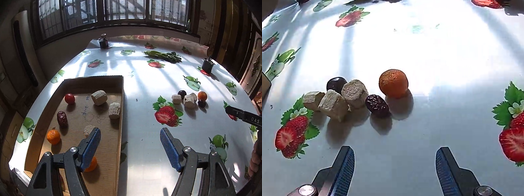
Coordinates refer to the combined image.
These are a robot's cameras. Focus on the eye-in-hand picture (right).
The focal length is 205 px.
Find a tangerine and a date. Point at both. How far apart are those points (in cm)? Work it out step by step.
Tangerine: at (393, 82), depth ~ 20.7 cm
Date: at (377, 103), depth ~ 20.4 cm
Gap in the image plane ~ 2.7 cm
Depth gap = 20.7 - 20.4 = 0.3 cm
Straight-line distance = sqrt(gap in the image plane**2 + depth gap**2) = sqrt(2.7**2 + 0.3**2) = 2.7 cm
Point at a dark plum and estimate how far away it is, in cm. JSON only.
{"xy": [336, 83], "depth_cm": 23.8}
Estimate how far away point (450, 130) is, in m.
0.181
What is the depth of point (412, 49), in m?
0.267
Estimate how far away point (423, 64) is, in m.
0.243
